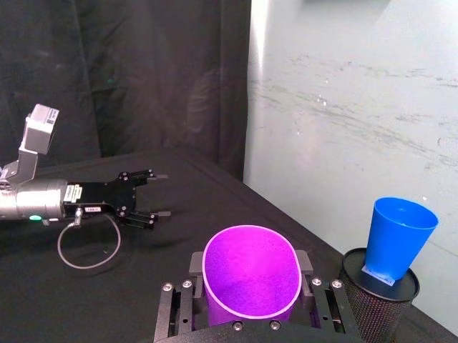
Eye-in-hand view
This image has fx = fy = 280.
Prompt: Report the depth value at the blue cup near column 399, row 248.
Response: Around 300mm.

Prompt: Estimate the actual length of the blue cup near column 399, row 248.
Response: Around 93mm.

